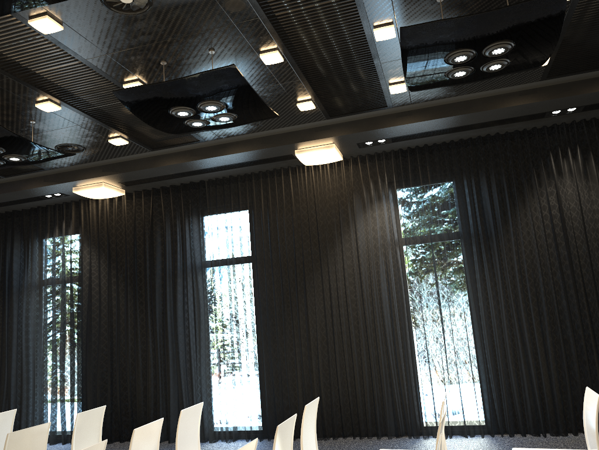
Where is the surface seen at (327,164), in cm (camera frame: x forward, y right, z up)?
(677, 36, 78)

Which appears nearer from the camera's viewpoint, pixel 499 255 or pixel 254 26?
pixel 254 26

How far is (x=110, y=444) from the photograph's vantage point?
7095mm

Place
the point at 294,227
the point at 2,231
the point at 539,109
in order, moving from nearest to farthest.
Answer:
the point at 539,109 < the point at 294,227 < the point at 2,231

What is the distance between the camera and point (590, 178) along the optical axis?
19.5ft

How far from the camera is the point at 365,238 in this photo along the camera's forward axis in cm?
657

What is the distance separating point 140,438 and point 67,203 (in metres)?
5.35

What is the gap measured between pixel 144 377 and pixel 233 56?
4.71 meters

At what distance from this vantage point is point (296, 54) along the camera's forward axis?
4.41 m

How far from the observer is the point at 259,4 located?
3.67m

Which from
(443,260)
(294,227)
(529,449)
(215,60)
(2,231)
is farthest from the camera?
(2,231)

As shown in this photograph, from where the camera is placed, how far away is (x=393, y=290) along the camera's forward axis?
6.34m

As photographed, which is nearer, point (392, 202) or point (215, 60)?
point (215, 60)

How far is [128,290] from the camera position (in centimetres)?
725

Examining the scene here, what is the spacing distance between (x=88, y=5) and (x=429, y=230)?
435cm

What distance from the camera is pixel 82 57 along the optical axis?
4.17m

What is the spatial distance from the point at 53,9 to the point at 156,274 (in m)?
4.27

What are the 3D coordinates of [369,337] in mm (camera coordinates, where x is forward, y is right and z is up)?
(6272, 852, -1354)

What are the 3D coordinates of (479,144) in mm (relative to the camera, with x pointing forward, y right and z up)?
(6270, 2174, 972)

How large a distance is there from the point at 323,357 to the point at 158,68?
3.88m

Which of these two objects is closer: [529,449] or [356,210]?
[529,449]

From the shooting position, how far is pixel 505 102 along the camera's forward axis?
18.2ft

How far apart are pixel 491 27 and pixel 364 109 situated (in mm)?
2334
